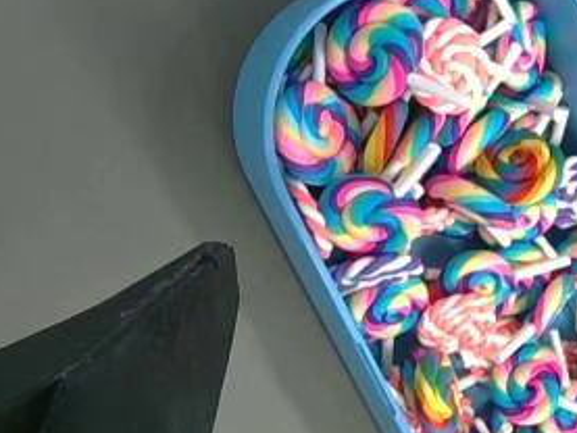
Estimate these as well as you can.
the surface at (544, 75) depth value - 23.7 centimeters
the surface at (248, 21) depth - 23.1 centimeters
nearer to lens (the surface at (138, 9) / the surface at (355, 429)) - the surface at (138, 9)
the surface at (484, 275) depth estimate - 24.5 centimeters
the surface at (265, 5) z distance from camera - 23.1 centimeters
the surface at (463, 381) camera range - 26.4 centimeters
